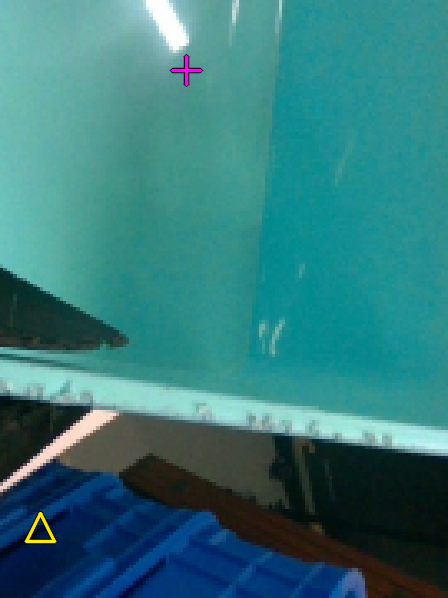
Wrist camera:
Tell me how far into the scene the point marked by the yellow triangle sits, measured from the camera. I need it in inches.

21.9 inches

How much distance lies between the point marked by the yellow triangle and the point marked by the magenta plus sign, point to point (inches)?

21.5 inches

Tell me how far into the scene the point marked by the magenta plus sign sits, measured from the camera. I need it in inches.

6.9 inches

